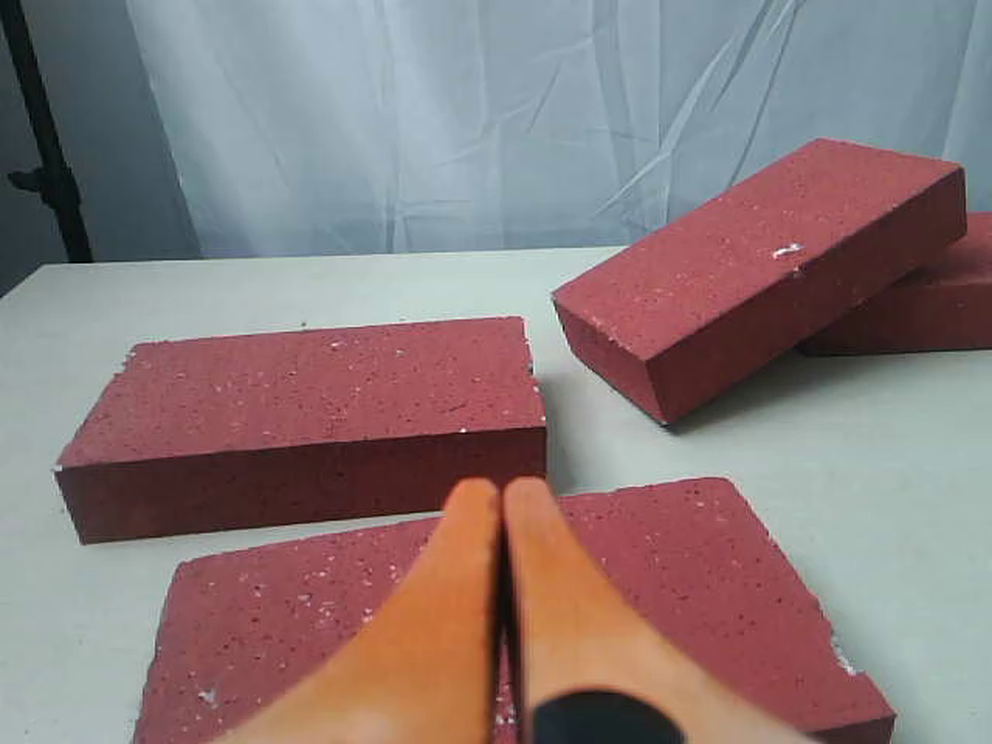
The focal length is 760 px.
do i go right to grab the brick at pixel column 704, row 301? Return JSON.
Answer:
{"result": true}
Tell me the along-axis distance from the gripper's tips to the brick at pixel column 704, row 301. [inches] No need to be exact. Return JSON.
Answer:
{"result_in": 13}
